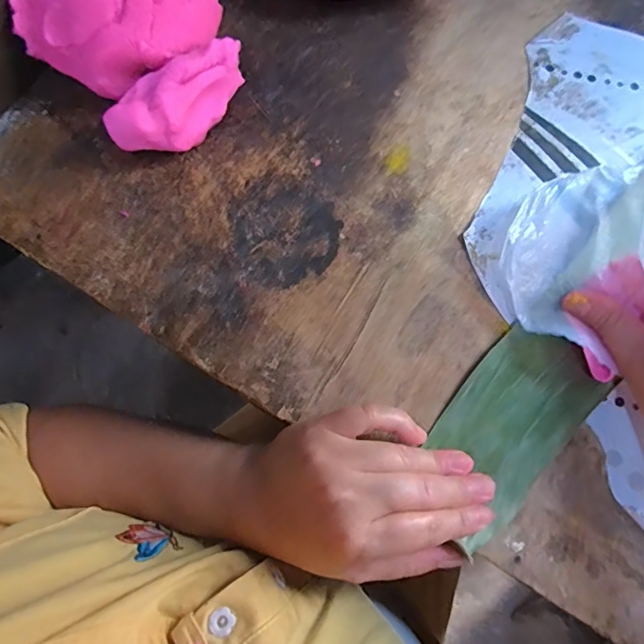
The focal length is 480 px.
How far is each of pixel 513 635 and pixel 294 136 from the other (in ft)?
3.20

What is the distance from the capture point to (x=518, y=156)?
0.31m

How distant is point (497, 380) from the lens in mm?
275

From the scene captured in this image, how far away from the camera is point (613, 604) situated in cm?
24.7

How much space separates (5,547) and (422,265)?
263mm

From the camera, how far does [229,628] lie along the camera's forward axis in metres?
0.23

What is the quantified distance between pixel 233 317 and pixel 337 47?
0.658ft

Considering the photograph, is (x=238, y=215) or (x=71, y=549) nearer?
(x=71, y=549)

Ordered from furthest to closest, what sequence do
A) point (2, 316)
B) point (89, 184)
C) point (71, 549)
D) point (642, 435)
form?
point (2, 316) → point (89, 184) → point (642, 435) → point (71, 549)

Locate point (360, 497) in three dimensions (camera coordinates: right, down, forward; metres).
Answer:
(0.018, 0.081, 0.223)

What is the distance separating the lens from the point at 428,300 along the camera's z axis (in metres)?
0.29

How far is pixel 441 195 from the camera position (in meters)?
0.30

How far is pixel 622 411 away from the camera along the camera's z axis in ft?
0.89

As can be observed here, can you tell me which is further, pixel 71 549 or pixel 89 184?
pixel 89 184

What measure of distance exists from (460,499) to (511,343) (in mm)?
93

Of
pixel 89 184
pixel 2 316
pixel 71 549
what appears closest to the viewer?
pixel 71 549

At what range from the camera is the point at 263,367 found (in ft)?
0.90

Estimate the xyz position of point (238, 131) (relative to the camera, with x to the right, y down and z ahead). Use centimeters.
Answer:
(-5.4, -12.3, 31.3)

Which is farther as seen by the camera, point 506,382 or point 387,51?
point 387,51

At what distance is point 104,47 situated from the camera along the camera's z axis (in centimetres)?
27.3

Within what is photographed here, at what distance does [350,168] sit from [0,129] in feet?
0.74

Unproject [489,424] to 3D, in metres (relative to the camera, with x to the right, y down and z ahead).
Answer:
(0.094, 0.057, 0.270)

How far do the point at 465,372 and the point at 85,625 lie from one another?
219 millimetres
